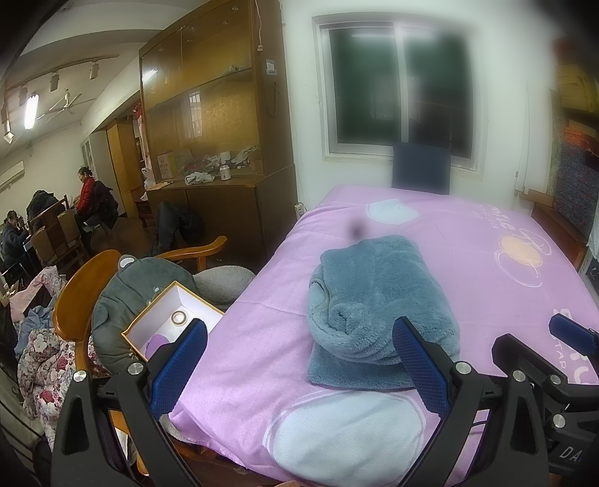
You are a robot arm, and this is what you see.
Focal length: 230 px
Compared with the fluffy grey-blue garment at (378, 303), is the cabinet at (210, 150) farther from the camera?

yes

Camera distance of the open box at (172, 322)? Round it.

Roughly 0.6 meters.

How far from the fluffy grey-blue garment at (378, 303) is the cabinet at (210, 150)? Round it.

1.7 meters

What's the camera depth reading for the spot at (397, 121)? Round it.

Close to 1.3 meters.

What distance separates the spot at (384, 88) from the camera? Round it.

The camera is 1.2 meters from the spot at (384, 88).

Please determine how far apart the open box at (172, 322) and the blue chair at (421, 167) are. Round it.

Estimated: 1.5 meters.

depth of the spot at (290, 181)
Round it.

Maybe 1.6 meters.

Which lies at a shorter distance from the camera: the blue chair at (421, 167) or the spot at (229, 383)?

The spot at (229, 383), by the look of it.

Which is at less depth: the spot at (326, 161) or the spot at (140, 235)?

Looks like the spot at (326, 161).

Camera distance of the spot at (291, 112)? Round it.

Looks like 1.4 meters.

